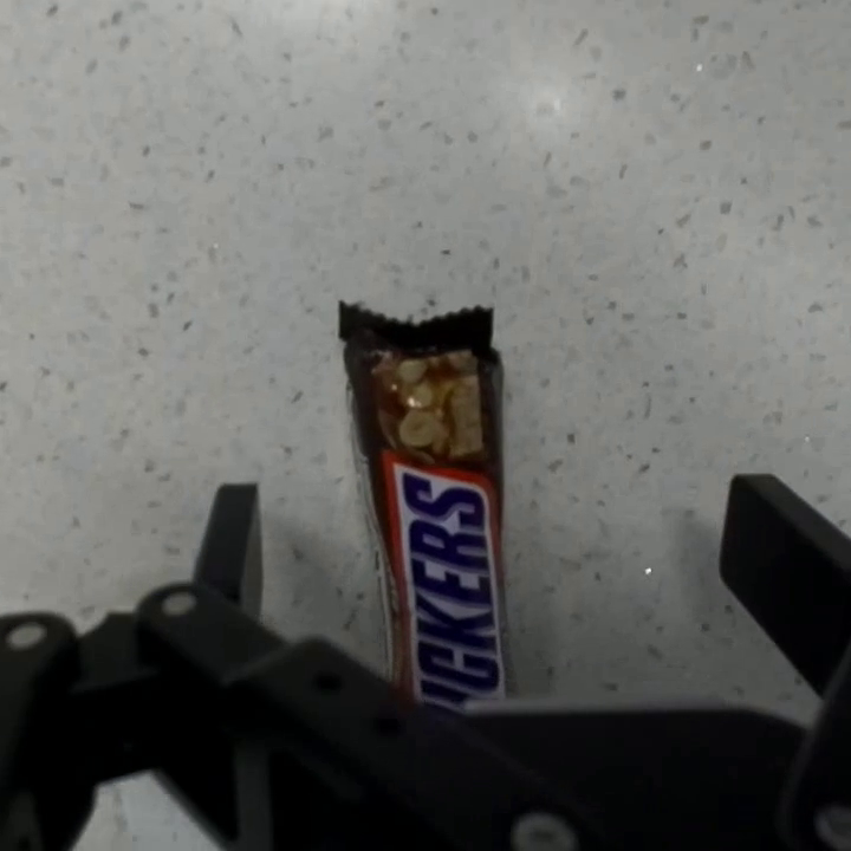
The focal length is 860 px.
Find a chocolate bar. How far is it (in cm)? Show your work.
Position in the image: (423, 364)
Edges: (371, 511), (500, 493)
Size in the image = sqrt((500 - 371)^2 + (511 - 493)^2) = 130 px
Real size: about 2.8 cm
Distance = focal length * real size / size in the image = 860 * 2.8 / 130 = 18.5 cm
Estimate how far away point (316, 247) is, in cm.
19.5
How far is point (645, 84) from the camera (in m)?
0.188
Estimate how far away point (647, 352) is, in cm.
19.7
